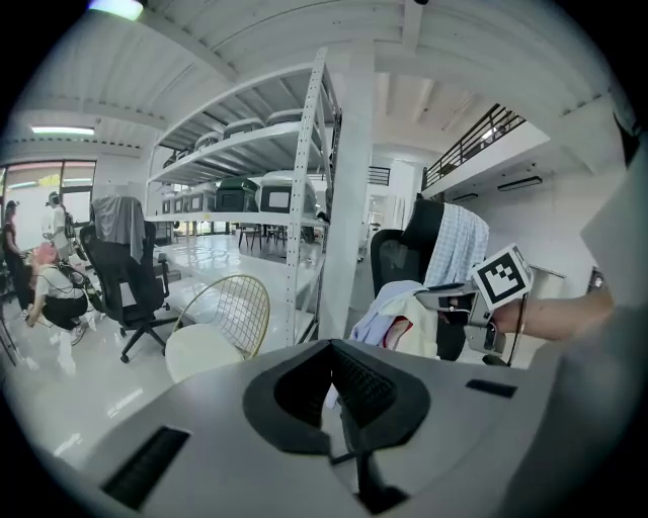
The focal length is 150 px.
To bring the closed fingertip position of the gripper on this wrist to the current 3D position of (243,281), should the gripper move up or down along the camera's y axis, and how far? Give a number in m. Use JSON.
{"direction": "down", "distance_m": 0.044}

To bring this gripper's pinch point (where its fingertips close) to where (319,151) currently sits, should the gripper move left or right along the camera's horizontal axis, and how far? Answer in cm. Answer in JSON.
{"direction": "left", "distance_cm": 4.5}

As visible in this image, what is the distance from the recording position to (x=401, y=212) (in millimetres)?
3048

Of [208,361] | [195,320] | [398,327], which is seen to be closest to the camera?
[398,327]

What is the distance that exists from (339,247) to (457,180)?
12.791 feet

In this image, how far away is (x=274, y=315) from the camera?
50.90 inches

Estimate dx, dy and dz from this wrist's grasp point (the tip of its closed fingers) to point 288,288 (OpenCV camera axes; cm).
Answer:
(-18.2, 6.9, 57.9)

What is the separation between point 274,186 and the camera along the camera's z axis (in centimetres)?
73.5

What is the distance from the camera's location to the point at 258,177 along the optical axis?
1.22 meters

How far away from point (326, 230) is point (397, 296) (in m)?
0.92

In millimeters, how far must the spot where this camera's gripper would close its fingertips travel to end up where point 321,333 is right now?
1264

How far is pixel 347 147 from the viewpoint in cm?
86.9

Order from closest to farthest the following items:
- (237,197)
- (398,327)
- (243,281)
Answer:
(398,327) < (243,281) < (237,197)

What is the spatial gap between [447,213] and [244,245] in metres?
4.07

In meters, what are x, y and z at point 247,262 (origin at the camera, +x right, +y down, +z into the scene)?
(-0.678, 0.001, 1.245)

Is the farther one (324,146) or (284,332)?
(284,332)

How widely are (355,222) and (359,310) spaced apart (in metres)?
0.78

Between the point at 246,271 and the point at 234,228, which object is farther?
the point at 234,228

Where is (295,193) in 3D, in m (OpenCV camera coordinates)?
(-0.124, -0.279, 0.583)

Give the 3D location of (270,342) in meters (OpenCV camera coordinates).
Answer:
(-0.383, 0.559, 0.965)

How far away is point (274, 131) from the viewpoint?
0.54 m

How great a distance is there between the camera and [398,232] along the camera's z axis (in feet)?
1.64

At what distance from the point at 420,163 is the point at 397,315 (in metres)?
6.83

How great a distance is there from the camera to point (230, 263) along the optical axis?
3.817 feet

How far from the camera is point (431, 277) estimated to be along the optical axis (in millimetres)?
466

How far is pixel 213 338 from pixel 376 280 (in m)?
0.75
